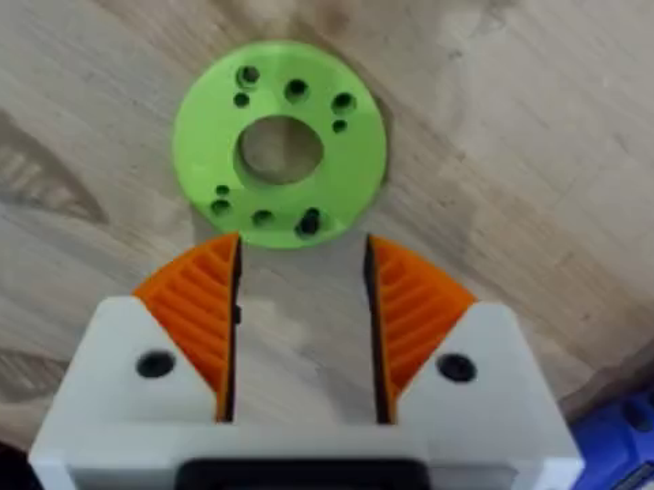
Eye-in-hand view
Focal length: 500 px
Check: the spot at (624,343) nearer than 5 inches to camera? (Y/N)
N
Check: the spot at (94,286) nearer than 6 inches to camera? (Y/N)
N
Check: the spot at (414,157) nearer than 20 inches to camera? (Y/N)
Y
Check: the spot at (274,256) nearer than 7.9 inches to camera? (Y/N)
N
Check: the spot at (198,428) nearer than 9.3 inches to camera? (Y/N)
Y
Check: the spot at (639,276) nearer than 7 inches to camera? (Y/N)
N
